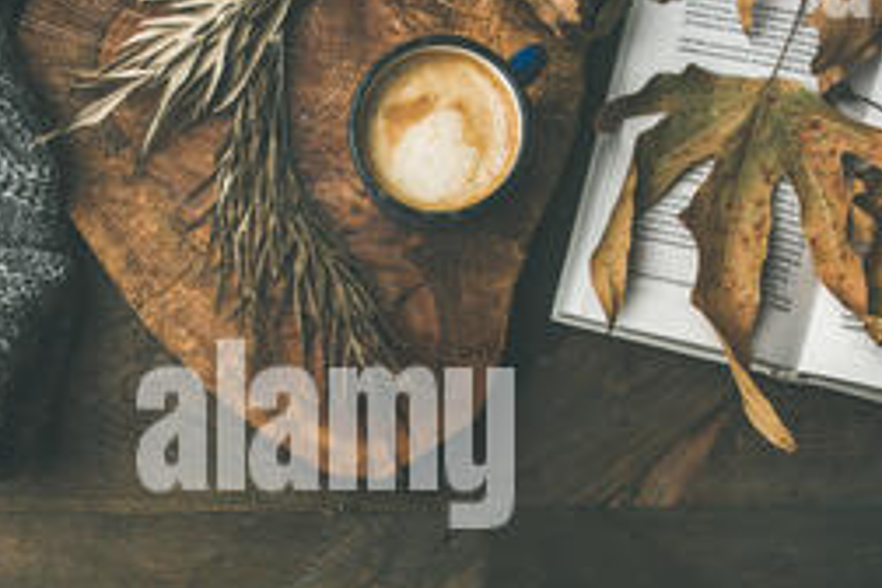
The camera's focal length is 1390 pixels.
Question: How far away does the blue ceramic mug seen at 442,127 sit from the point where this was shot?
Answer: It's 60.9 centimeters away.

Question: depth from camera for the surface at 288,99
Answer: Its depth is about 61.6 centimeters.

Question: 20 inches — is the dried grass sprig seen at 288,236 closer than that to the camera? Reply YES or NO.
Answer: NO

